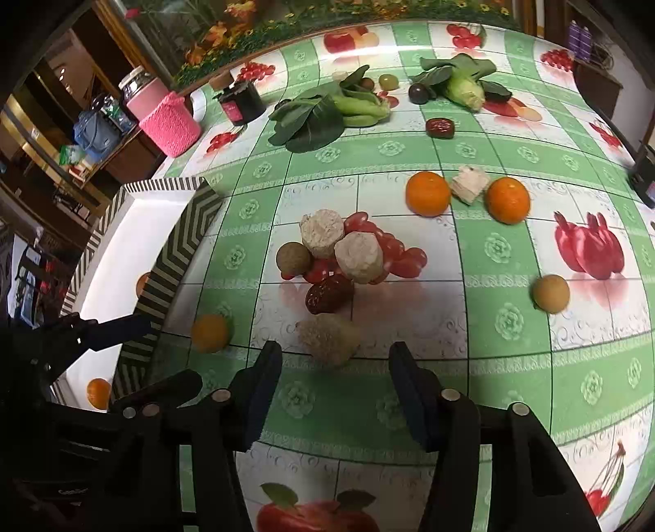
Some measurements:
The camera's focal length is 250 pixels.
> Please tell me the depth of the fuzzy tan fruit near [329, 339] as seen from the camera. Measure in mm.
128
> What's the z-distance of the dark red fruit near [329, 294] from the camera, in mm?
142
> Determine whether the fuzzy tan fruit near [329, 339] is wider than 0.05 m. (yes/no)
no
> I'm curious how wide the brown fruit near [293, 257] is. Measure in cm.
2.3
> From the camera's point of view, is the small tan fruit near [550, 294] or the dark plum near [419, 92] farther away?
dark plum
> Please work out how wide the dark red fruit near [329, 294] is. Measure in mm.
19
